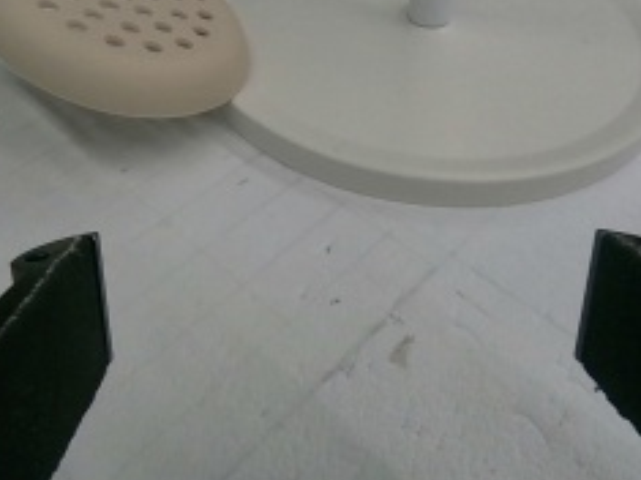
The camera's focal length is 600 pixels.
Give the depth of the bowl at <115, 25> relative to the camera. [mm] 197
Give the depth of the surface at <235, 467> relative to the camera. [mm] 147
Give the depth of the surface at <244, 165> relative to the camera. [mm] 217
